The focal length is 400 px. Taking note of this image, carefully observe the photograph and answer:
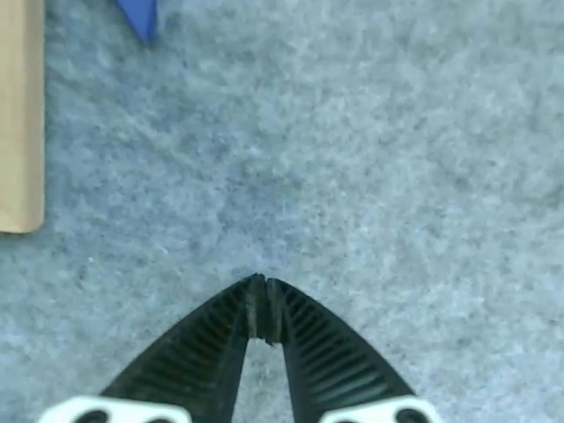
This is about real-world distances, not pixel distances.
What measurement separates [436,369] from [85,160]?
0.419ft

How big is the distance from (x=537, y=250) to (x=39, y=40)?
6.11 inches

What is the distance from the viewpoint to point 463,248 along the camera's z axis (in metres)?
0.12

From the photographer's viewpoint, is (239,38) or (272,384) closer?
(239,38)

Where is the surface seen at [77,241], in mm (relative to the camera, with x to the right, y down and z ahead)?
(-65, 9, 120)

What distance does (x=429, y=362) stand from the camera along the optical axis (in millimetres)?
132

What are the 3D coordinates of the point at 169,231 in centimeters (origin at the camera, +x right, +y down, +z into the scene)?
(-3.7, 0.6, 12.0)

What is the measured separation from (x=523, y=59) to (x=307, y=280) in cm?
8.9

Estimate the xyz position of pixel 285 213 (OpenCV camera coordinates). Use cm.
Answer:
(-0.2, 0.1, 12.0)

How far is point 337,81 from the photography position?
0.368 feet

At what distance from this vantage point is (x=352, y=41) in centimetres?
11.0

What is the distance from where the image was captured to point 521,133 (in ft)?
0.38

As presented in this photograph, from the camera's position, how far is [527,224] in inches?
4.80

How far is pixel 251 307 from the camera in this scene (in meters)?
0.11

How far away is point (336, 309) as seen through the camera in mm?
127

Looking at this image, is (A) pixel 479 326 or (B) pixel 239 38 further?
(A) pixel 479 326

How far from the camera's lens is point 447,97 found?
4.48 inches

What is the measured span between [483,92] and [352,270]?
64 millimetres

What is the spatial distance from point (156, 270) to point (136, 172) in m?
0.03

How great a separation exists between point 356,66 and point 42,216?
0.330 ft
